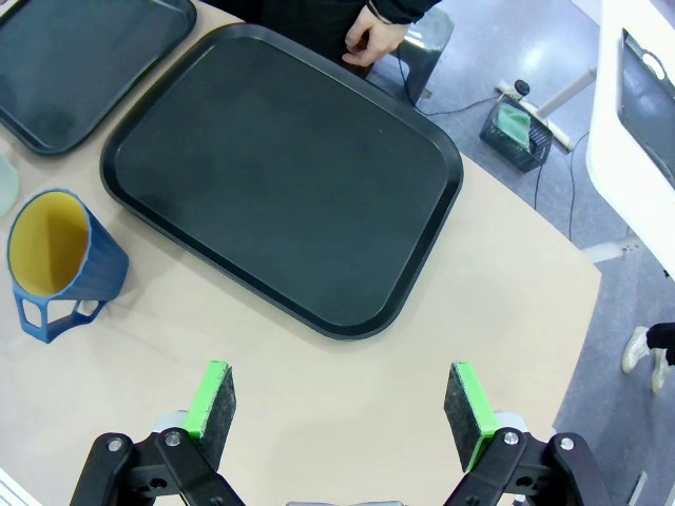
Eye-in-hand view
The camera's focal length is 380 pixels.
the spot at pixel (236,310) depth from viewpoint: 343 millimeters
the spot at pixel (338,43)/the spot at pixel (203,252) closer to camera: the spot at pixel (203,252)
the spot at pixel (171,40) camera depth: 375 millimeters
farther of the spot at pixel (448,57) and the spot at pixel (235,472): the spot at pixel (448,57)
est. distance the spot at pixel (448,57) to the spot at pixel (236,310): 1689 millimeters
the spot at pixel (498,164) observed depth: 1503 millimeters
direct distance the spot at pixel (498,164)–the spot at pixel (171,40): 1440 millimeters
